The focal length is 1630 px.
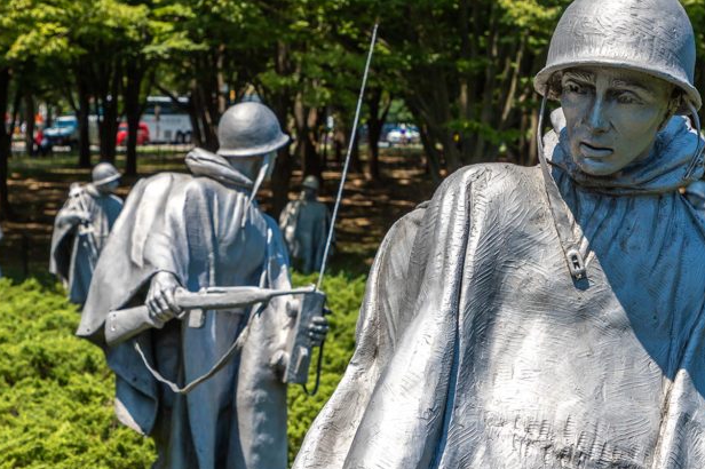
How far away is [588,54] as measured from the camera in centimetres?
301

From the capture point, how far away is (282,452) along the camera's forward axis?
8.71m

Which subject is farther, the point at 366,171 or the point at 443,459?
the point at 366,171

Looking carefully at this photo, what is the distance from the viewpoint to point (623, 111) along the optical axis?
10.0 feet

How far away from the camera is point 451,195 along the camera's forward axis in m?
3.10

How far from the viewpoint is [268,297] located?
7.87 meters

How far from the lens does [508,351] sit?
3.05 m

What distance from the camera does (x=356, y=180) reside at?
149ft

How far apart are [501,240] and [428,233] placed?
142 millimetres

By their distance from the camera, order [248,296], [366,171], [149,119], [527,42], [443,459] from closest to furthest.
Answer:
[443,459], [248,296], [527,42], [366,171], [149,119]

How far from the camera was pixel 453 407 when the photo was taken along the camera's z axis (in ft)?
9.79

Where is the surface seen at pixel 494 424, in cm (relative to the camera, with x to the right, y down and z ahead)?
(26, 35, 300)

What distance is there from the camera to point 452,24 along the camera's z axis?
22.7 meters

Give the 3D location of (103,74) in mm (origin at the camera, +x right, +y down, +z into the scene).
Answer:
(-5622, -3605, 36742)

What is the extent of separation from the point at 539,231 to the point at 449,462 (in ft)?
1.57

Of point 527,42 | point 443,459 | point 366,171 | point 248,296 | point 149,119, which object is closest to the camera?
point 443,459

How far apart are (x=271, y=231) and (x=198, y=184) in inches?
19.8

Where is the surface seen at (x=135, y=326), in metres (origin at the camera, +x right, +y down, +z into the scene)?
(-1.10, 0.47, 8.28)

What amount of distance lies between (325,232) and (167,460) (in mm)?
16675

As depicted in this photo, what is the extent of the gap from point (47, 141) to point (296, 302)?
190ft

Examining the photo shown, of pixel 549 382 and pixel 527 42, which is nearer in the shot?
pixel 549 382

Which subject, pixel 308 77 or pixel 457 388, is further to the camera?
pixel 308 77

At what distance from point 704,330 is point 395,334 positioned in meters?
0.59
